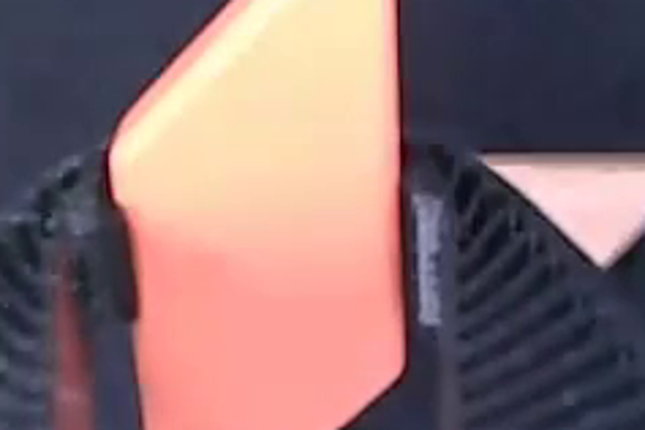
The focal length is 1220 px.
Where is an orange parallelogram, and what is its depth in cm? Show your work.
Location: (278, 66)
Opposite edges: (124, 212), (399, 206)
Size in the image = √((399 - 124)² + (212 - 206)²) = 275 px
Actual size ≈ 2.9 cm
Distance from the camera = focal length × actual size / size in the image = 1220 × 2.9 / 275 = 12.9 cm
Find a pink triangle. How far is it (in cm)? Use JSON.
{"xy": [586, 194], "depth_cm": 16.8}
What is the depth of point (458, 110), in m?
0.171
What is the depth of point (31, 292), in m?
0.106
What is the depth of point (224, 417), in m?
0.138
